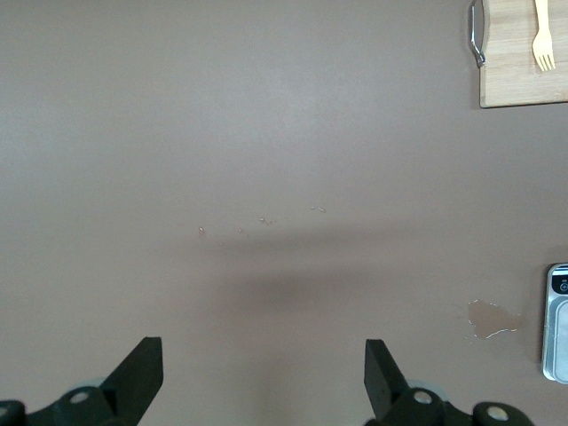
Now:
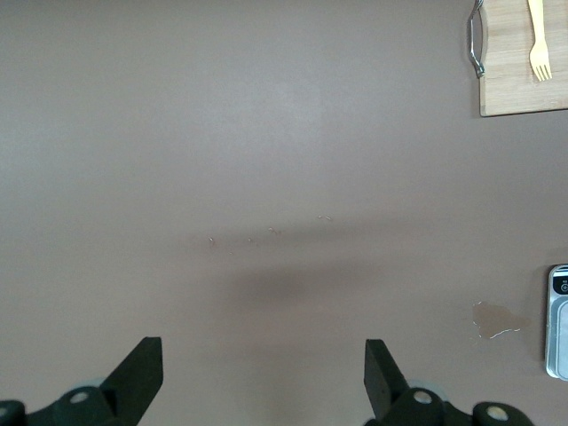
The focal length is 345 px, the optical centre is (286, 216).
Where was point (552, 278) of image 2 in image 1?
[551, 277]
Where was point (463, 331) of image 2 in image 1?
[458, 330]
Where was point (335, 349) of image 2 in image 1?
[325, 345]
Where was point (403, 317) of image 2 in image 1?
[396, 313]
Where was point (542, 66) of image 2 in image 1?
[545, 55]
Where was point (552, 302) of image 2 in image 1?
[550, 301]
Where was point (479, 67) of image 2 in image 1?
[480, 56]
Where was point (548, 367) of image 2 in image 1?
[545, 369]
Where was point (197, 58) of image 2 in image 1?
[189, 41]
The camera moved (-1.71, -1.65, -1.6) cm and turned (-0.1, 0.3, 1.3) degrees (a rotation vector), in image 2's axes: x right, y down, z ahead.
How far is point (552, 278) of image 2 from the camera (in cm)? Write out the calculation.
Match in image 1: (551, 277)
Lens distortion: small
Corrected for the turn = (551, 277) rotated by (0.1, -0.3, -1.3) degrees = (549, 270)
Disparity in y = 270 - 278 = -8 px, too small to triangulate
Depth by eye ~ 56.2 cm
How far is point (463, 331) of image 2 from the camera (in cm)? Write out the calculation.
Match in image 1: (458, 330)
Lens distortion: small
Corrected for the turn = (458, 330) rotated by (0.1, -0.3, -1.3) degrees = (458, 325)
Disparity in y = 325 - 331 = -6 px, too small to triangulate
Depth by eye ~ 60.0 cm
